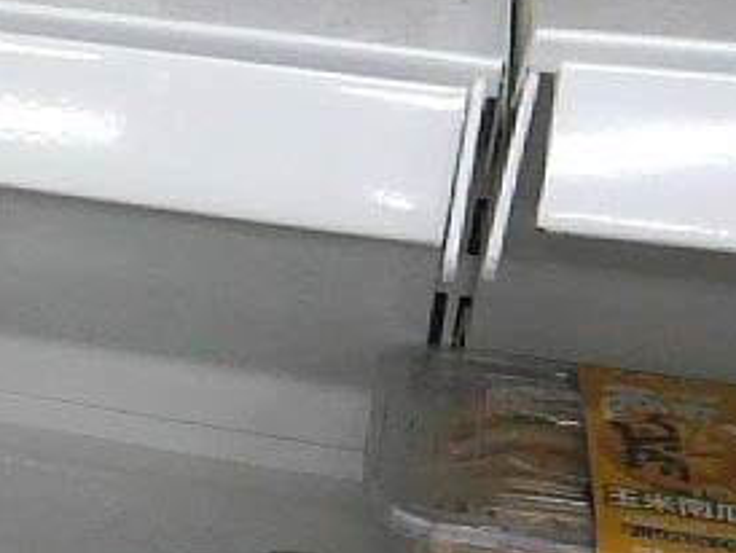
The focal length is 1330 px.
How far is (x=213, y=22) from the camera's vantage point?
9.88 inches

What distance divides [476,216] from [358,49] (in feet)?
0.125

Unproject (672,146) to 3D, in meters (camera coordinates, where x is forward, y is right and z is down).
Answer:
(0.226, 0.050, -0.021)

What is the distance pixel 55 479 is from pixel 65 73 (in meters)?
0.429

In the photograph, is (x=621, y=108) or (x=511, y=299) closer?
(x=621, y=108)

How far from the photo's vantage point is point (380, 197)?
24.0cm

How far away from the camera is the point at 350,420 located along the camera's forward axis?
2.153 feet

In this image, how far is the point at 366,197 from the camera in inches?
9.47

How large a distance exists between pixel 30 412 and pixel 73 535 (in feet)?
0.338

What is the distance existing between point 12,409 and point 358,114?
0.485 meters

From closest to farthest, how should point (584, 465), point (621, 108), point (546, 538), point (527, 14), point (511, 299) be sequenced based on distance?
point (621, 108) < point (527, 14) < point (546, 538) < point (584, 465) < point (511, 299)

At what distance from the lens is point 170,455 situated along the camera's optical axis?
669 mm

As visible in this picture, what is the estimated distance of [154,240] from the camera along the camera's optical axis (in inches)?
24.95

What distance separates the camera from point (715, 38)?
0.236m

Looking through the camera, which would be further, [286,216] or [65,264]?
[65,264]

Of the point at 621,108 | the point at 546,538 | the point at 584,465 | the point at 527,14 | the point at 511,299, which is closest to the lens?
the point at 621,108

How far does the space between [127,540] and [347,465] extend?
123 mm

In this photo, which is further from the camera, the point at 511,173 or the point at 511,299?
the point at 511,299

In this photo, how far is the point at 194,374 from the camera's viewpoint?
658mm

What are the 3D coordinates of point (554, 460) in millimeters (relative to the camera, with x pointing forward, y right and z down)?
(532, 74, 74)

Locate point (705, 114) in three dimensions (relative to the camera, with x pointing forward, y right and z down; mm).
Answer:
(225, 55, -26)

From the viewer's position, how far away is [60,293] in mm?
650

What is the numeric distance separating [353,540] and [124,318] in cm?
15.8
